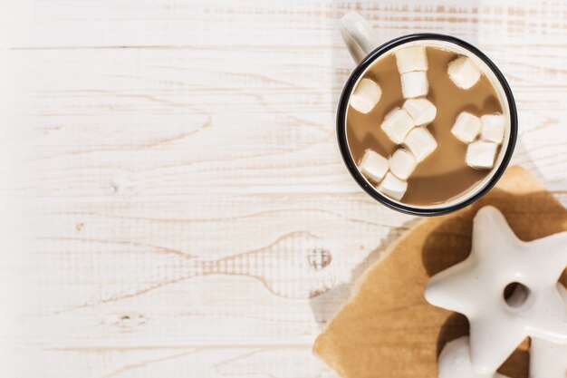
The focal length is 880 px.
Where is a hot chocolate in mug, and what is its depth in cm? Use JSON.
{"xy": [429, 143], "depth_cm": 41.9}
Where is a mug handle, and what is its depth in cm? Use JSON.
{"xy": [358, 35], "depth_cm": 41.9}
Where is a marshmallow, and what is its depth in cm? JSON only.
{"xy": [397, 125], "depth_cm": 41.5}
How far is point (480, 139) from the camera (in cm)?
41.9
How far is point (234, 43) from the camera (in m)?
0.47
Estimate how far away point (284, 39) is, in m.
0.47
